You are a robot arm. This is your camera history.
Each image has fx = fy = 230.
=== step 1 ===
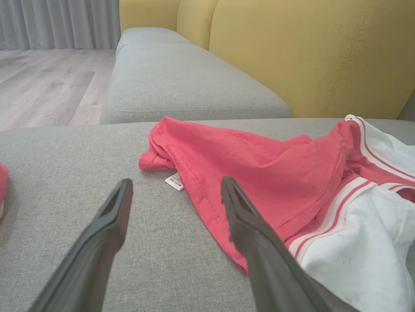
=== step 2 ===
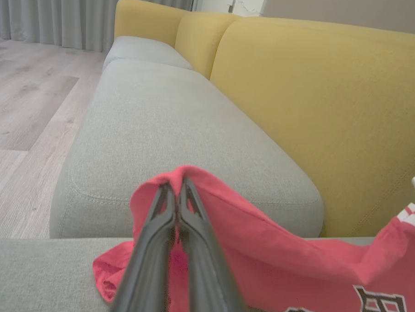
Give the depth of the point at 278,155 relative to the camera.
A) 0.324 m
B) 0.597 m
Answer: B) 0.597 m
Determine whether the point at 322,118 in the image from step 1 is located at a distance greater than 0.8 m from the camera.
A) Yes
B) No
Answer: B) No
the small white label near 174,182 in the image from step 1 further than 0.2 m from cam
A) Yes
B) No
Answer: A) Yes
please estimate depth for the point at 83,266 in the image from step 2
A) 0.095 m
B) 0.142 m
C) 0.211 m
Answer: C) 0.211 m
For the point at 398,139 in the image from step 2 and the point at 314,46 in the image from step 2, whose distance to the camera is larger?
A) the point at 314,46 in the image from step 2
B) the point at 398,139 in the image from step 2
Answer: A) the point at 314,46 in the image from step 2
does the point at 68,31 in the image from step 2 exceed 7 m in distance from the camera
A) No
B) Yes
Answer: A) No
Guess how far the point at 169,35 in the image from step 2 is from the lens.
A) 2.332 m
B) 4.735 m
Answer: A) 2.332 m
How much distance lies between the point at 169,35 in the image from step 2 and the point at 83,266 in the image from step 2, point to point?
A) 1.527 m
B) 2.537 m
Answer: B) 2.537 m
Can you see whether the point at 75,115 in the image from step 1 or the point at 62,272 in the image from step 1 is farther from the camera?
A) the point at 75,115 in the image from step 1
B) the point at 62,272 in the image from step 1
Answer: A) the point at 75,115 in the image from step 1
